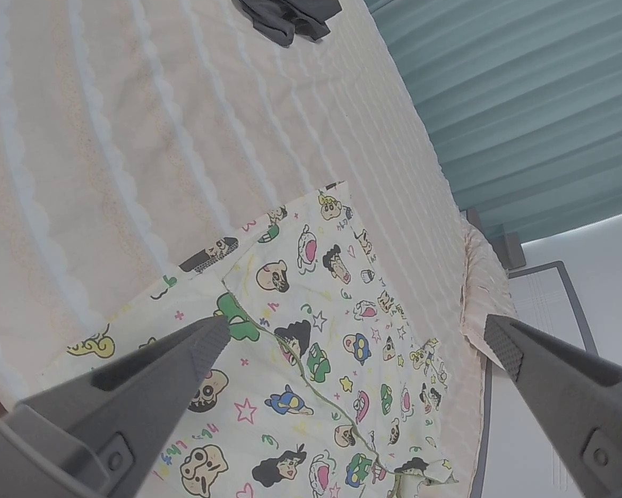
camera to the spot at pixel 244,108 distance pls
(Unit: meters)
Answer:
0.322 m
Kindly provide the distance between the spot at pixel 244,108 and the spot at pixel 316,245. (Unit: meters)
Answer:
0.204 m
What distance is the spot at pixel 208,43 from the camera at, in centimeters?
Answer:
28.5 cm
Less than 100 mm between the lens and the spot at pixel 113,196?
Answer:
no
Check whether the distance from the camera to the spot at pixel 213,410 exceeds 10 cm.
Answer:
yes
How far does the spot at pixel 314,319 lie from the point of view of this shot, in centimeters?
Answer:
34.2 cm
